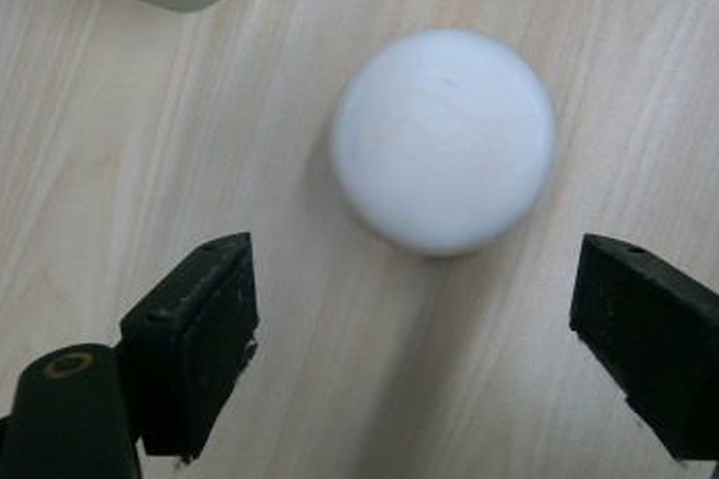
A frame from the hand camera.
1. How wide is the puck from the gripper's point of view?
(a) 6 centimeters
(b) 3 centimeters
a
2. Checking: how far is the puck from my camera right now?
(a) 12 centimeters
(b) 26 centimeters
a
